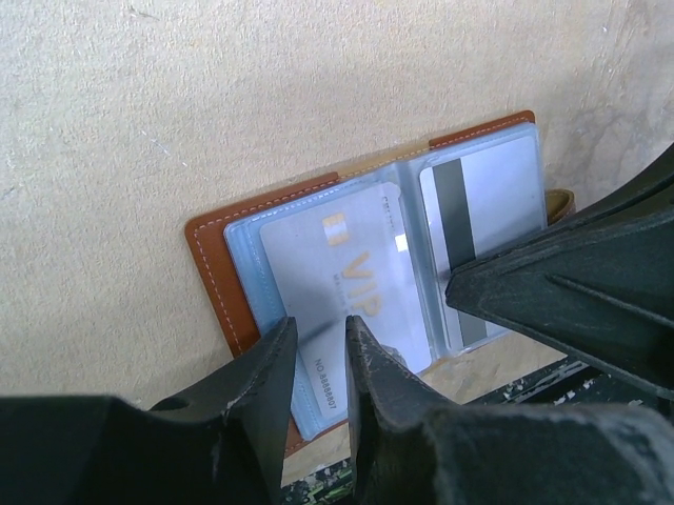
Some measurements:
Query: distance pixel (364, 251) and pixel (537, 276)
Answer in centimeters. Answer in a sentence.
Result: The segment joining pixel (364, 251) and pixel (537, 276) has a length of 6.3 centimeters.
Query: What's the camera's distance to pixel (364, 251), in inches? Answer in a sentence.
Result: From where the picture was taken, pixel (364, 251) is about 6.1 inches away.
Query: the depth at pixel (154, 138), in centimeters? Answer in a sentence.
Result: The estimated depth of pixel (154, 138) from the camera is 12.7 centimeters.
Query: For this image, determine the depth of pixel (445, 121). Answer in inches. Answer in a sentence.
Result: From the lens, pixel (445, 121) is about 6.8 inches away.
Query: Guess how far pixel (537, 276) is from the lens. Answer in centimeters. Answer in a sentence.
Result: Pixel (537, 276) sits 14.6 centimeters from the camera.
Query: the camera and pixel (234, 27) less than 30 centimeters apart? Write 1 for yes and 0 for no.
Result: 1
